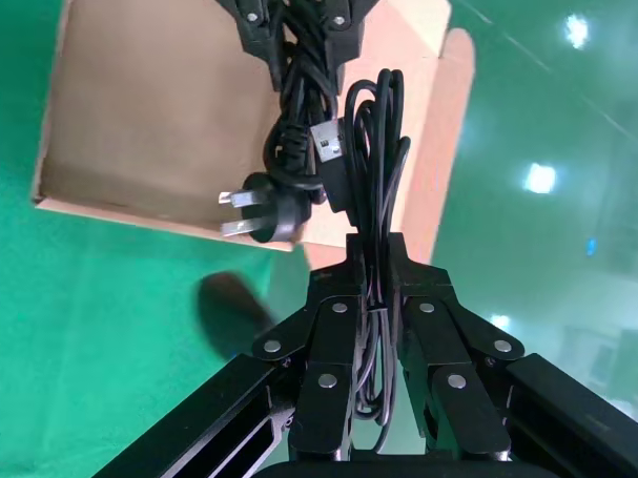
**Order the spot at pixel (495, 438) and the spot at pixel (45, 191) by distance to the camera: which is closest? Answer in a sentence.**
Checking the spot at pixel (495, 438) against the spot at pixel (45, 191), the one with less depth is the spot at pixel (495, 438).

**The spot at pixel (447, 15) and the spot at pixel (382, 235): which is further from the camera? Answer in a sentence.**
Between the spot at pixel (382, 235) and the spot at pixel (447, 15), the one that lies farther from the camera is the spot at pixel (447, 15).

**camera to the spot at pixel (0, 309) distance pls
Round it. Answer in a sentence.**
The distance from the camera to the spot at pixel (0, 309) is 12 inches.

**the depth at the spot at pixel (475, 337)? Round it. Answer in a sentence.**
Seen from the camera, the spot at pixel (475, 337) lies at a depth of 4 inches.

